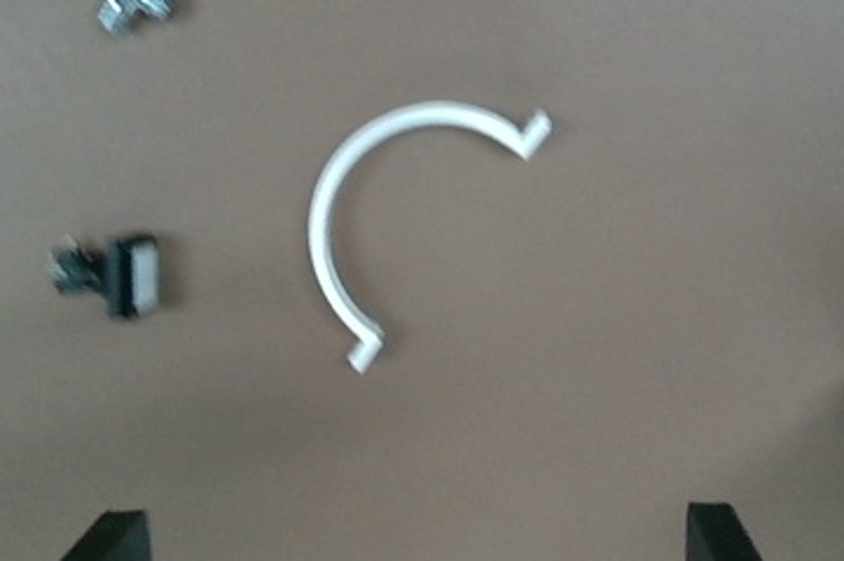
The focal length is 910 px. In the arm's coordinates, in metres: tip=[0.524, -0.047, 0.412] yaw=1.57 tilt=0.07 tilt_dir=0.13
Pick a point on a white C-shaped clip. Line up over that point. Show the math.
White C-shaped clip: at (417, 115)
Spot straight below the gripper: (457, 176)
Gap right in the image ≈ -0.024 m
Gap up in the image ≈ 0.040 m
Image right, in the arm's axes = (cos(yaw), sin(yaw)) = (cos(1.57), sin(1.57)) = (0.001, 1.000)
Image up, in the arm's axes = (-sin(yaw), cos(yaw)) = (-1.000, 0.001)
Move = gap right × image right + gap up × image up = -0.024 × (0.001, 1.000) + 0.040 × (-1.000, 0.001) = (-0.040, -0.024) m
Goal = tip + move = (0.524, -0.047) + (-0.040, -0.024) = (0.484, -0.071) m
Distance to move = √((-0.040)² + (-0.024)²) = 0.047 m
Lined up before the move (within 0.02 m)? 0.047 ≥ 0.02, so no
